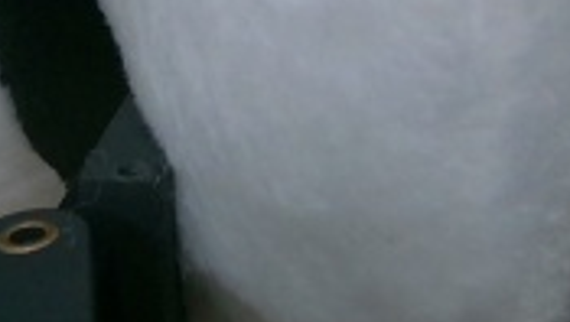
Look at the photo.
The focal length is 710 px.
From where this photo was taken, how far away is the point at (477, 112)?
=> 7.4 cm
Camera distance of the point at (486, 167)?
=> 7.6 cm
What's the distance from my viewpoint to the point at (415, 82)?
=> 7.4 cm
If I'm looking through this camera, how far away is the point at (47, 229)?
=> 7.1 cm
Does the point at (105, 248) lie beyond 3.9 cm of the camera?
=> Yes
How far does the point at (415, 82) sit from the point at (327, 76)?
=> 1.0 cm
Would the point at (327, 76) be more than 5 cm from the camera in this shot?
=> Yes
